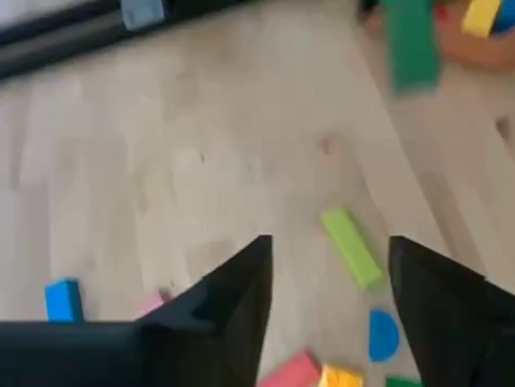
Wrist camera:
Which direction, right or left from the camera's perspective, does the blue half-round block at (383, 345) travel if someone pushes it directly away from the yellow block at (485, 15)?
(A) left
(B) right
A
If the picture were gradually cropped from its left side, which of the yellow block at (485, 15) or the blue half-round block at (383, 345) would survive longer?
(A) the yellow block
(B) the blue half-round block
A
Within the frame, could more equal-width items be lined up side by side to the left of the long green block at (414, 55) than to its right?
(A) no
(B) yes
B
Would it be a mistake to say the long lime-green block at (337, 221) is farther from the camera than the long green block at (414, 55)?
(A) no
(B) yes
A
